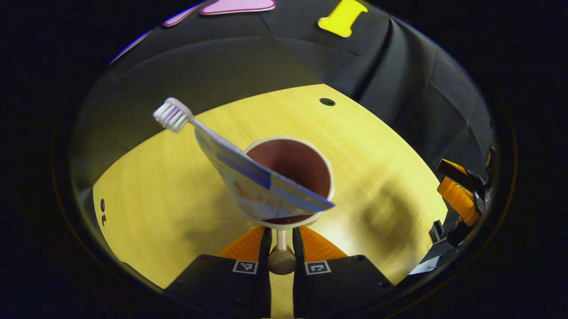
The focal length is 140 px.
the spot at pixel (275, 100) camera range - 0.375 m
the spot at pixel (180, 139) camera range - 0.271 m
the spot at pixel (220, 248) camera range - 0.169 m
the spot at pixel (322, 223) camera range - 0.212 m
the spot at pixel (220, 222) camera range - 0.194 m
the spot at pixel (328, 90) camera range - 0.455 m
